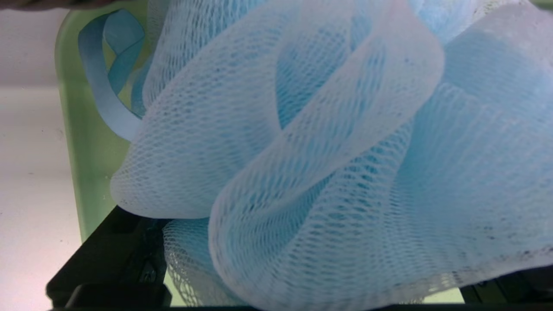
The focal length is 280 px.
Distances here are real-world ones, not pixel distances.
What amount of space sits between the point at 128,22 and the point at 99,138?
0.065 m

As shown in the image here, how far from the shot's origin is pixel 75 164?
155mm

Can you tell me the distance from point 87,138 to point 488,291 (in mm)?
182

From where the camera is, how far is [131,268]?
2.63 inches

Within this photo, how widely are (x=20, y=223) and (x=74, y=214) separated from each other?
32mm

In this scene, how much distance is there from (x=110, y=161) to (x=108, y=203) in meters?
0.025

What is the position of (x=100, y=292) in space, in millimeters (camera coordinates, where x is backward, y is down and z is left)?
(-59, 29, 37)

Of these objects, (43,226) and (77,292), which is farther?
(43,226)

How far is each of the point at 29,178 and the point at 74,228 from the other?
3.7 centimetres

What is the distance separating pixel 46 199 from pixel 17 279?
0.055m

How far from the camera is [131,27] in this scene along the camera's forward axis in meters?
0.124

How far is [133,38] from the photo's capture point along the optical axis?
0.409 feet

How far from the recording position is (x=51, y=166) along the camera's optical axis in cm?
15.5

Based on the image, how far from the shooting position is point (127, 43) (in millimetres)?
125

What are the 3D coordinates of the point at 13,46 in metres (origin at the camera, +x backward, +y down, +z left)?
(-0.143, -0.055, 0.134)

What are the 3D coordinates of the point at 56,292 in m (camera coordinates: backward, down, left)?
(-0.060, 0.030, 0.047)

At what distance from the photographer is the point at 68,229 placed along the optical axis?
162mm

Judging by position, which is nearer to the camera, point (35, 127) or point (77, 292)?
point (77, 292)

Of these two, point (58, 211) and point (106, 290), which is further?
point (58, 211)

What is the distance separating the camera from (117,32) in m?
0.123

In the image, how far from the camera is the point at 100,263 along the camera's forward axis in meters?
0.066
